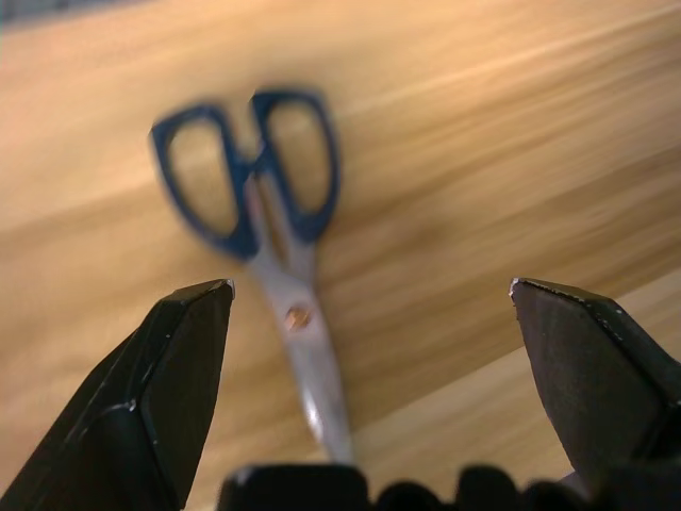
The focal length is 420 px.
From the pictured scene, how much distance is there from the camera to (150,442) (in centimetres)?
6.2

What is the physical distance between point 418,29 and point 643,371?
213 mm

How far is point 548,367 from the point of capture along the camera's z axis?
0.09 m

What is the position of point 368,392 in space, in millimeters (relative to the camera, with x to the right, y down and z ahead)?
(12, 57, 178)

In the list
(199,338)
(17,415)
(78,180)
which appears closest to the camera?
(199,338)

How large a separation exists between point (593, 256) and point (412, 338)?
100 mm

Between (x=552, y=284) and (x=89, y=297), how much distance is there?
0.17 m

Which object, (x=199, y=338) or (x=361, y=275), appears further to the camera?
(x=361, y=275)

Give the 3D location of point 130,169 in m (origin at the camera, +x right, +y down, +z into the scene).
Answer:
(-0.096, -0.040, 0.190)

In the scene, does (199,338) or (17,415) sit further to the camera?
(17,415)

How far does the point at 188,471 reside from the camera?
0.240 feet

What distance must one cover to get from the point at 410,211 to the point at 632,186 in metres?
0.12

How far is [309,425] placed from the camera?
0.17 meters

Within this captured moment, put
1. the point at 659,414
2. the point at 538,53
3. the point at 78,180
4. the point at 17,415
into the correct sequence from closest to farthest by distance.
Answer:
1. the point at 659,414
2. the point at 17,415
3. the point at 78,180
4. the point at 538,53

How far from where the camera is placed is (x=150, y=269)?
0.590 feet

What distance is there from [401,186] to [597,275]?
10.4 cm

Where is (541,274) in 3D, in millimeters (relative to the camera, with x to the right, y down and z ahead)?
(95, 8, 197)

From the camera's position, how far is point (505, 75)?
0.730 feet

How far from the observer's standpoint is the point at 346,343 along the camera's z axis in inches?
7.12

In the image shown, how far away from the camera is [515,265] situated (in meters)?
0.20

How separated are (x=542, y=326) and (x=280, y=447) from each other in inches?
4.74

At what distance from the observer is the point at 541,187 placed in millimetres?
208
